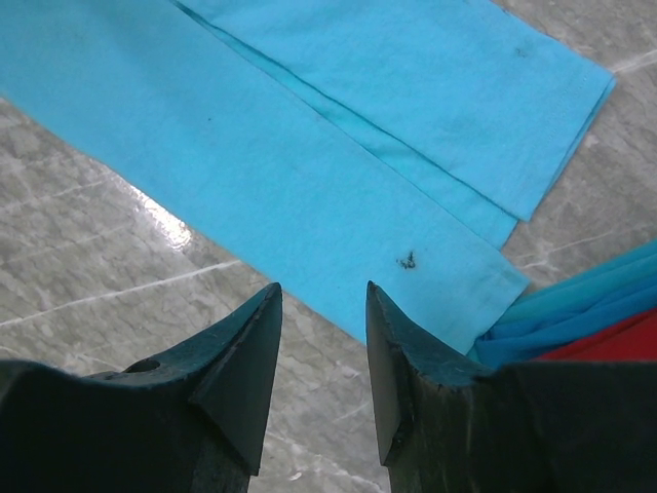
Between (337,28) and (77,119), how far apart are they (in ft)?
0.581

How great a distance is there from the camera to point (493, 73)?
0.256m

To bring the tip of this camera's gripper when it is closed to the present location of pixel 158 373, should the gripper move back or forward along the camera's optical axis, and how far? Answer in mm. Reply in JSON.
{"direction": "back", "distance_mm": 79}

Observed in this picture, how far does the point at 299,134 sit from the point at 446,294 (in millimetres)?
141

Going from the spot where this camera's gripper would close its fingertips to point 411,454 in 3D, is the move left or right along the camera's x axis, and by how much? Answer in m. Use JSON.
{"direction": "right", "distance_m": 0.017}

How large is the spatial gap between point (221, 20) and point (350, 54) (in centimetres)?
8.5

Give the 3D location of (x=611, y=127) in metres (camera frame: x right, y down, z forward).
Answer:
(0.177, -0.075, 0.257)

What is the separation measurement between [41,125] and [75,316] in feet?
0.423

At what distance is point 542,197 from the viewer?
0.857ft

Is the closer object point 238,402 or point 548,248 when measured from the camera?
point 238,402

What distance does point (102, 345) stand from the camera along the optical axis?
0.898ft

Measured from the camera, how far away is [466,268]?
26.5cm

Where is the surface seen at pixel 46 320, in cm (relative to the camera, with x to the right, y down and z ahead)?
(-19.8, 5.2, 27.3)

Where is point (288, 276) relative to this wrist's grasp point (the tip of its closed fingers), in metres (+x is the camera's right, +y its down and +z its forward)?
(-0.026, 0.003, 0.117)

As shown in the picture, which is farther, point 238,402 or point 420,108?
point 420,108

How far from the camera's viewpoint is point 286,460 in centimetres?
27.7

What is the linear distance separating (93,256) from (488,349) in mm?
262

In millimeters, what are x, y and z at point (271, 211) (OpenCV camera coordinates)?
(-42, -22, 262)

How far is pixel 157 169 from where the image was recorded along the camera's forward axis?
10.32 inches

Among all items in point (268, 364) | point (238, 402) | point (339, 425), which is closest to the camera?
point (238, 402)

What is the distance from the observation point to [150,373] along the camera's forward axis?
0.070m

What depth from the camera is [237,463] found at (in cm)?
8.7

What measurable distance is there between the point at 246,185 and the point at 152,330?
0.118 meters

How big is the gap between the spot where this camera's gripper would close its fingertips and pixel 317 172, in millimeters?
128

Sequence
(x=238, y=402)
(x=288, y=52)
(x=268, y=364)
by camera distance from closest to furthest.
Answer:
1. (x=238, y=402)
2. (x=268, y=364)
3. (x=288, y=52)

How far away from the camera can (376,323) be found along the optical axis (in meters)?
0.109

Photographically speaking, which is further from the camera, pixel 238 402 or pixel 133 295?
pixel 133 295
